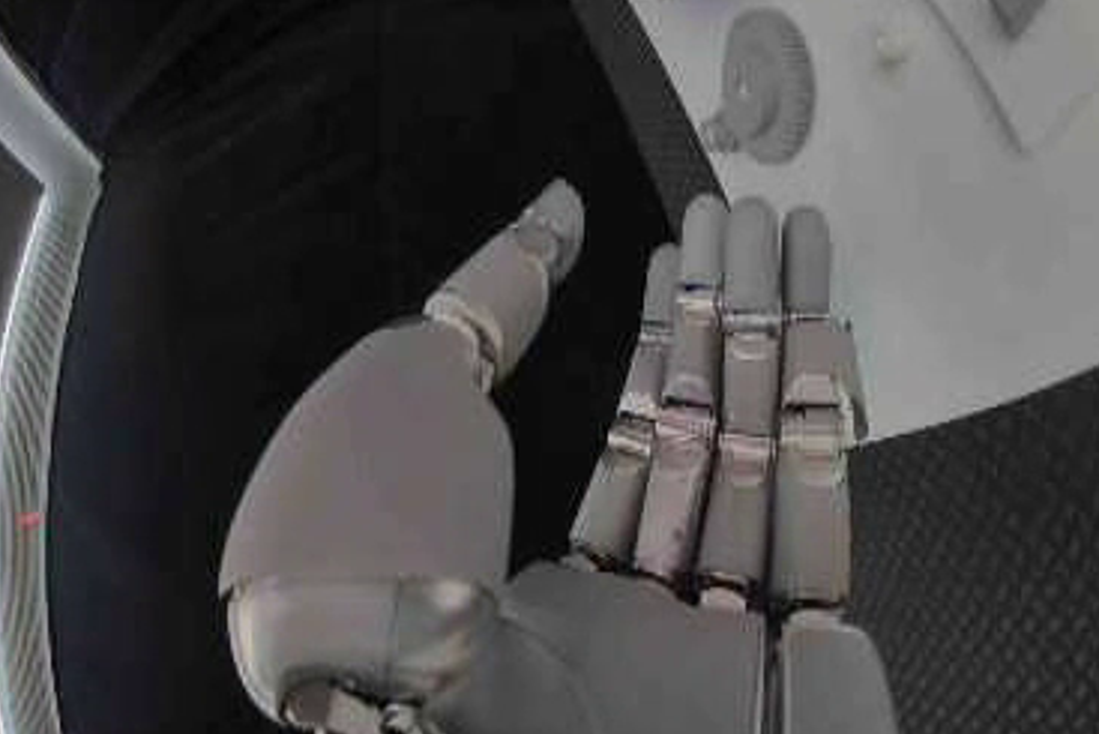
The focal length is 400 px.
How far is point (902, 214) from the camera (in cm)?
11.0
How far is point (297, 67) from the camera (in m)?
0.843
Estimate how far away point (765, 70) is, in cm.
14.8
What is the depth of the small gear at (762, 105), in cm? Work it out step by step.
Physical size ≈ 5.8 cm
Edge pixels: (749, 156), (787, 17)
Size in pixels = √((787 - 749)² + (156 - 17)²) = 144 px
Distance = focal length × physical size / size in pixels = 400 × 5.8 / 144 = 16.1 cm
